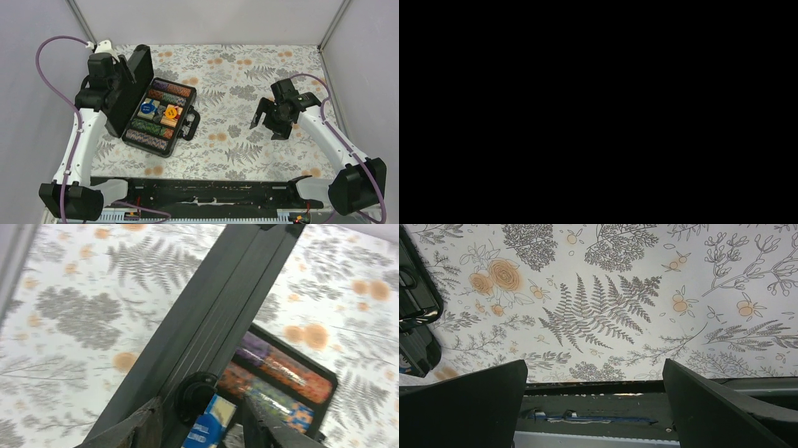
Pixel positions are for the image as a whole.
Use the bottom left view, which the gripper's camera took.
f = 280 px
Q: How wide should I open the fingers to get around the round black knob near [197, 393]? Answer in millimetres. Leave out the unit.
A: 20
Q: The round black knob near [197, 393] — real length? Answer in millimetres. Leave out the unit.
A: 34
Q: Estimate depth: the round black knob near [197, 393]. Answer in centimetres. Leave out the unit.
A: 16.1
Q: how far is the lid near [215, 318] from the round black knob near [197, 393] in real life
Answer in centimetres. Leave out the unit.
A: 4.8
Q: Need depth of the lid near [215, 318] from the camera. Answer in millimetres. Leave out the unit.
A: 174
